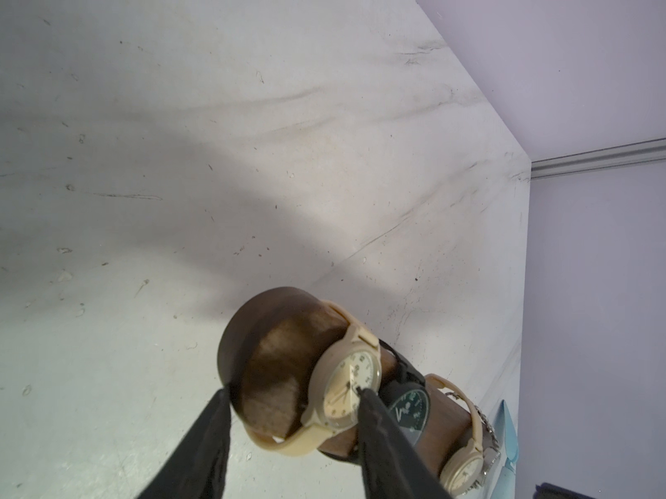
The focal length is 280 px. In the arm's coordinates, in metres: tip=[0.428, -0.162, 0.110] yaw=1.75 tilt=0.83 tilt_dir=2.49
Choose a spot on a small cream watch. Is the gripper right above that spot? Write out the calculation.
Small cream watch: pixel (348, 369)
Spot straight below the gripper: (298, 404)
Gap right in the picture ~ 0.010 m
Gap up in the picture ~ 0.012 m
Picture right, in the arm's axes = (cos(yaw), sin(yaw)) = (cos(1.75), sin(1.75)) = (-0.178, 0.984)
Picture up, in the arm's axes = (-sin(yaw), cos(yaw)) = (-0.984, -0.178)
Move = gap right * picture right + gap up * picture up = 0.010 * (-0.178, 0.984) + 0.012 * (-0.984, -0.178) = (-0.014, 0.008) m
Goal = tip + move = (0.428, -0.162) + (-0.014, 0.008) = (0.414, -0.154) m
Length of the move = sqrt((-0.014)**2 + 0.008**2) = 0.016 m
Lined up (within 0.02 m)? 0.016 < 0.02, so yes
